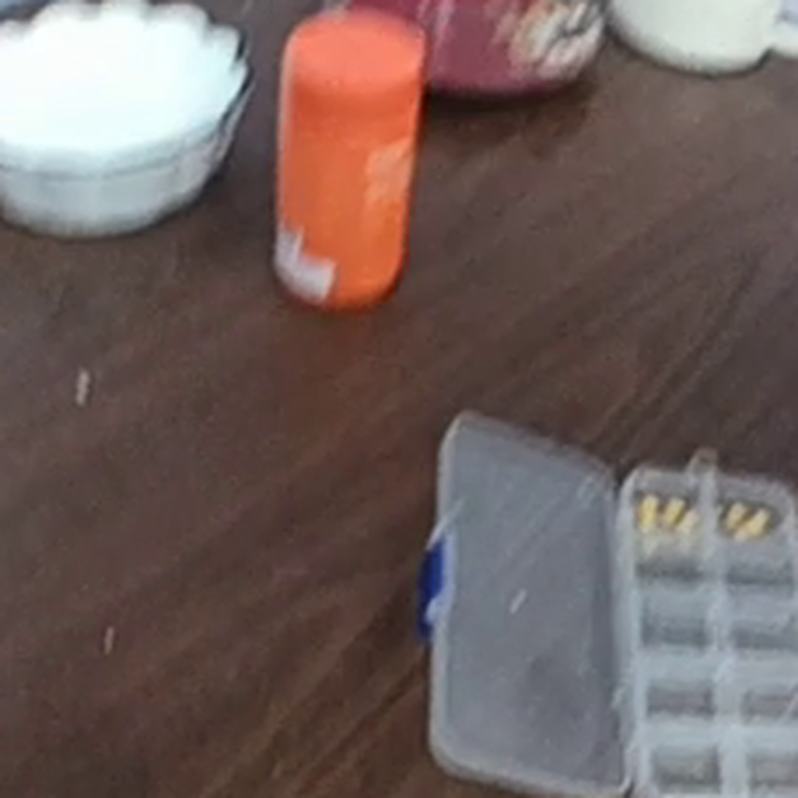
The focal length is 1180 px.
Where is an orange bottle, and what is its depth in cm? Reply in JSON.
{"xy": [348, 152], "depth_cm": 42.5}
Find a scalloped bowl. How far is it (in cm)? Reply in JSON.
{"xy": [96, 110], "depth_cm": 53.0}
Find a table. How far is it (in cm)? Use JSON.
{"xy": [218, 432], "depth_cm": 42.7}
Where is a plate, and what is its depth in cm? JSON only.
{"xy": [463, 19], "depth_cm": 64.7}
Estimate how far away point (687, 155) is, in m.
0.60
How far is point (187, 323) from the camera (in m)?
0.46
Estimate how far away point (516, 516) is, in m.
0.41
